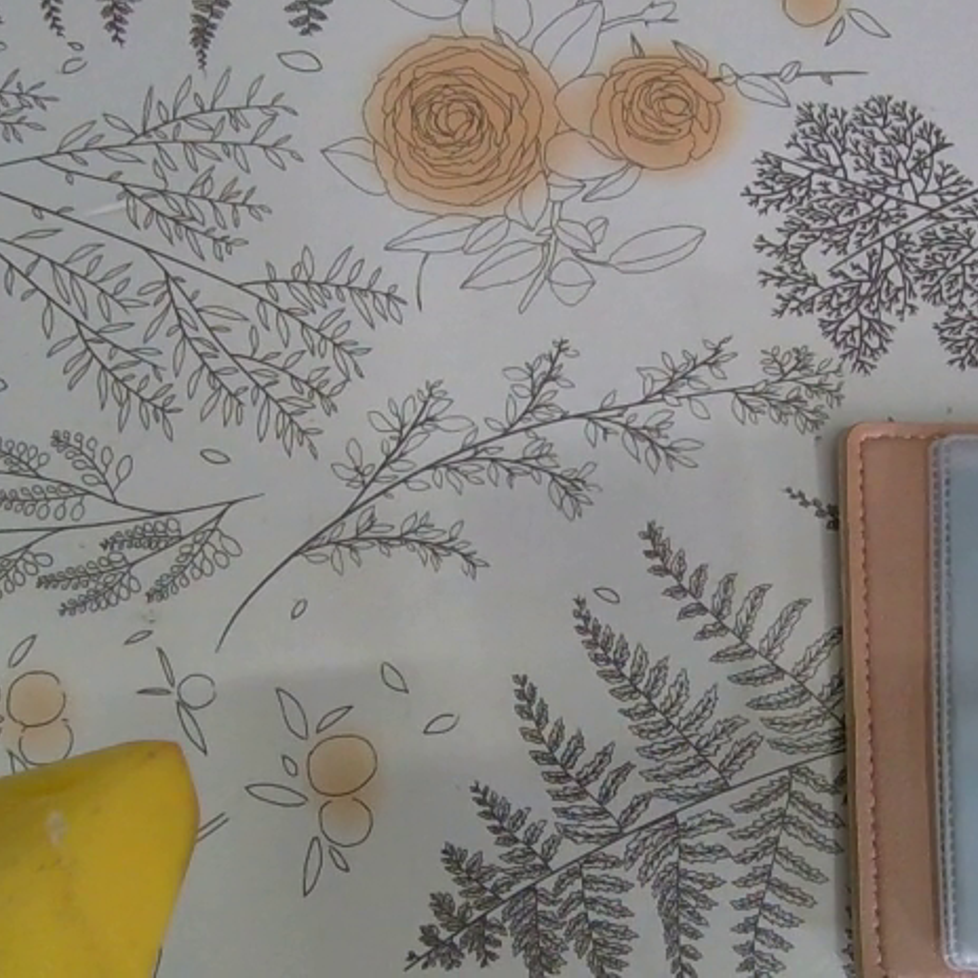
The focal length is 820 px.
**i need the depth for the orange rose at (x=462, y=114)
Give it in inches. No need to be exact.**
approx. 7 inches

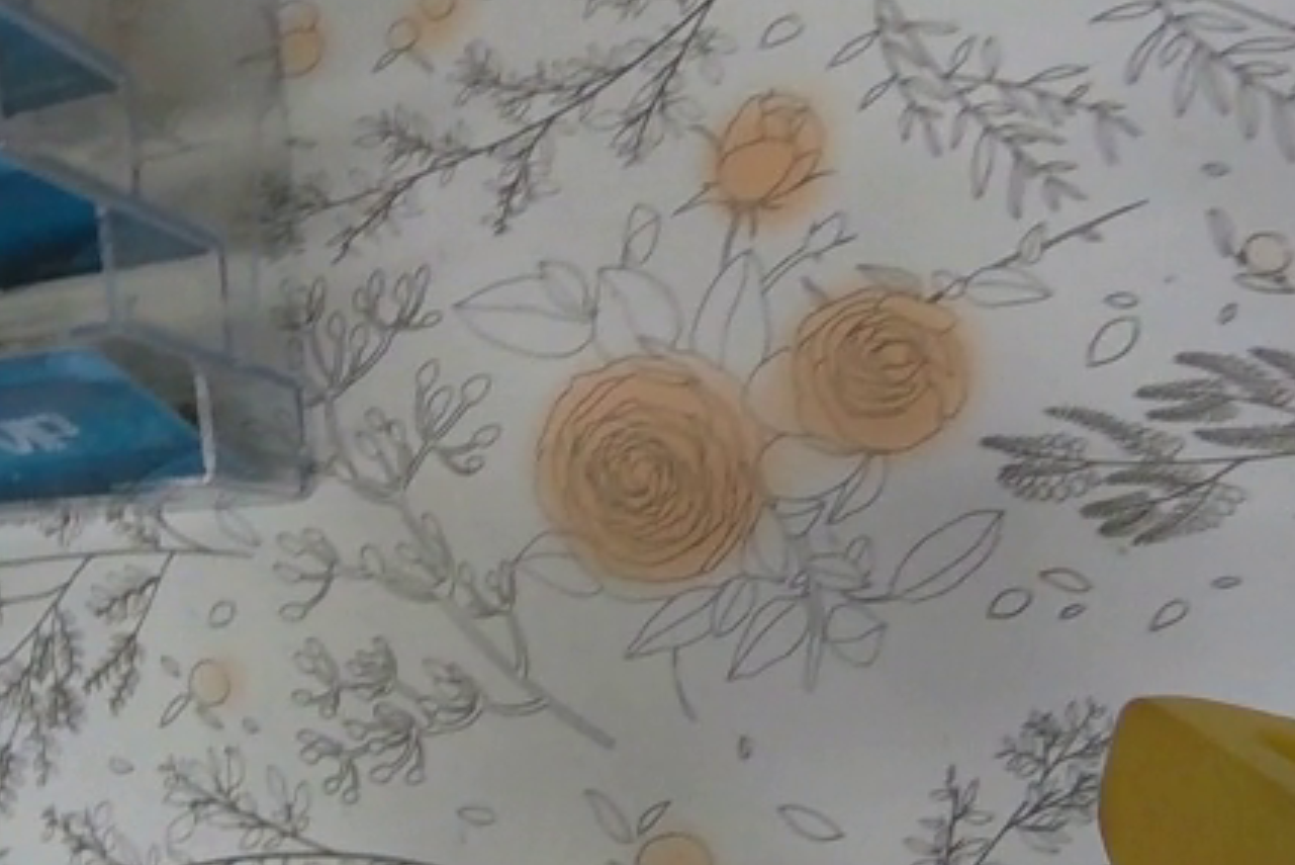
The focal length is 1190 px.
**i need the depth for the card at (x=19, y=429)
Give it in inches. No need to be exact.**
approx. 8 inches

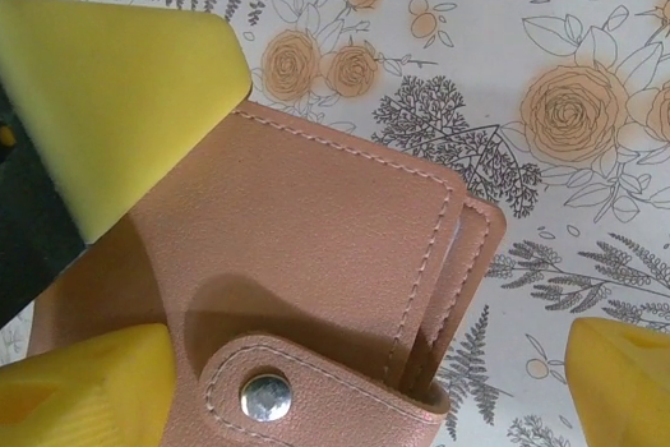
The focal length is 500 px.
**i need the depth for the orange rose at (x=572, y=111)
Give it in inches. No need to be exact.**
approx. 8 inches

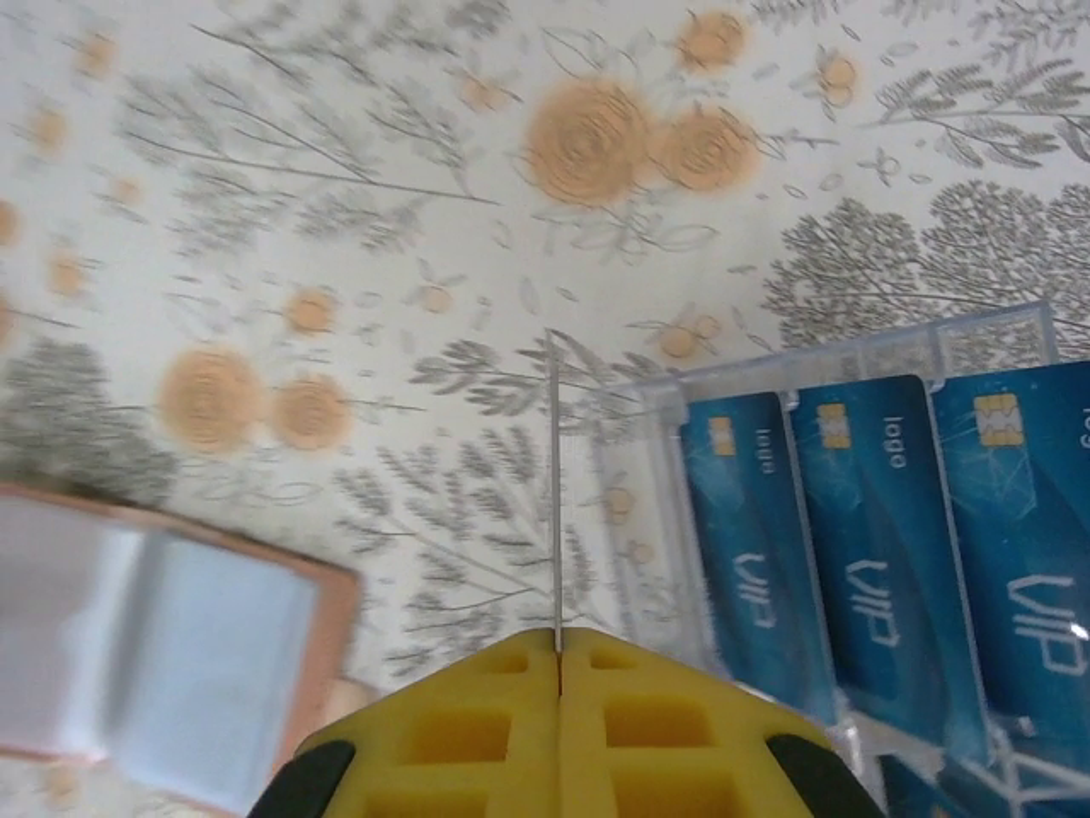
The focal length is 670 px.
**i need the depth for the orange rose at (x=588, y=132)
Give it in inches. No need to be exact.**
approx. 9 inches

